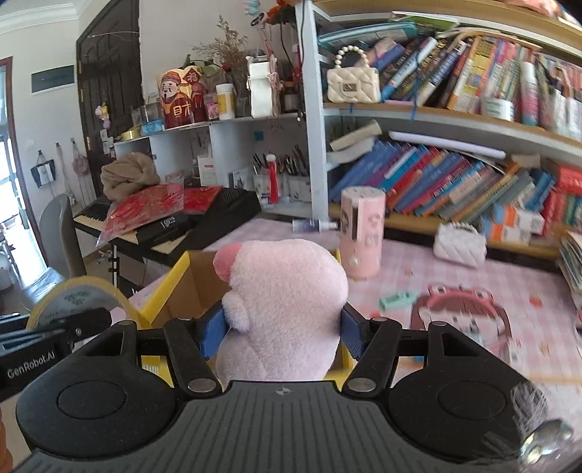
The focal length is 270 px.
Q: Is the claim 'the box at pixel (181, 276) is not on the right side of the photo' correct?
A: Yes.
Q: Sliding the plush toy straight sideways in the image until it meets the white quilted purse, which direction would it travel: left or right?
A: Right.
Q: Suppose the plush toy and the white quilted purse traded spots. Would the plush toy then be farther from the camera than the white quilted purse?
A: Yes.
Q: If the plush toy is struck on the side facing toward the white quilted purse, which way does it get knocked from the camera's view, right or left?
A: Left.
Q: Want the box at pixel (181, 276) farther from the image centre? Push it from which side, left or right?
A: Right.
Q: Suppose the plush toy and the white quilted purse were aligned directly in front of the lens, one behind the other. Which would hide the other, the white quilted purse or the plush toy?
A: The plush toy.
